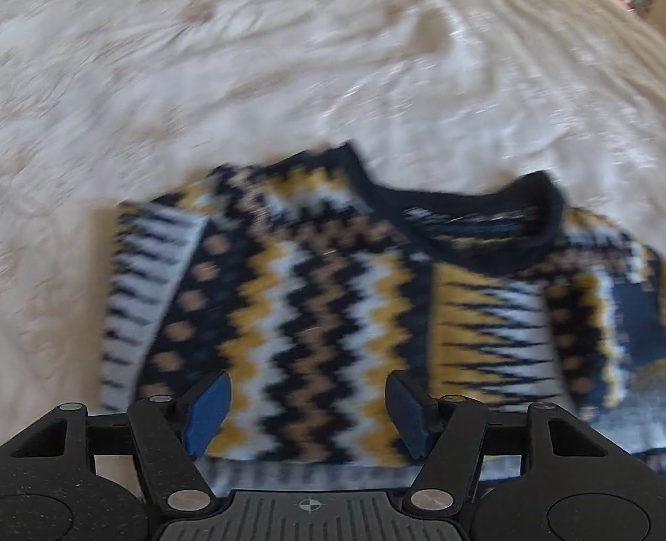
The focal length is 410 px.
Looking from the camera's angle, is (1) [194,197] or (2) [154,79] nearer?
(1) [194,197]

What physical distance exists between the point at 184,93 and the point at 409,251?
0.726 feet

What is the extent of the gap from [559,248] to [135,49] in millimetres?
418

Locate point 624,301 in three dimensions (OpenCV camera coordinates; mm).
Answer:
(215, 20, 247)

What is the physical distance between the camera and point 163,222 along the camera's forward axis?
0.714 feet

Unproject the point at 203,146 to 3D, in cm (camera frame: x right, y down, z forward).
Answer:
(-9.0, -8.8, 27.1)

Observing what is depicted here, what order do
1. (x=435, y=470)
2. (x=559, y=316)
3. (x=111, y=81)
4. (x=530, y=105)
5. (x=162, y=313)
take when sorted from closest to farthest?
(x=435, y=470) → (x=162, y=313) → (x=559, y=316) → (x=111, y=81) → (x=530, y=105)

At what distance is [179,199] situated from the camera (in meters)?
0.243

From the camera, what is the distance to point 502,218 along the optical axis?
278 mm

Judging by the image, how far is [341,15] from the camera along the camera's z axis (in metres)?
0.424

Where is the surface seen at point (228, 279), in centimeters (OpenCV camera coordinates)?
(-5.5, 0.5, 21.4)

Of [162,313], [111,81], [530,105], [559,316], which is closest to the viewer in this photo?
[162,313]

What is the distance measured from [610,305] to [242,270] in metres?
0.244

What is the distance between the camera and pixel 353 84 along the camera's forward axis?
0.333 meters

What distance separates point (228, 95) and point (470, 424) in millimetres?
304

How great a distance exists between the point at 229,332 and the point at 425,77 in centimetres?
30.4

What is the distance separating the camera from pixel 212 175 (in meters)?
0.251

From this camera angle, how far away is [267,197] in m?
0.249

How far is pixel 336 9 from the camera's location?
1.424 ft

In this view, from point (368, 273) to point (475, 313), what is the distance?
66 millimetres

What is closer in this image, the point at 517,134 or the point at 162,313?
the point at 162,313

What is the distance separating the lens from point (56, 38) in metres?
0.344
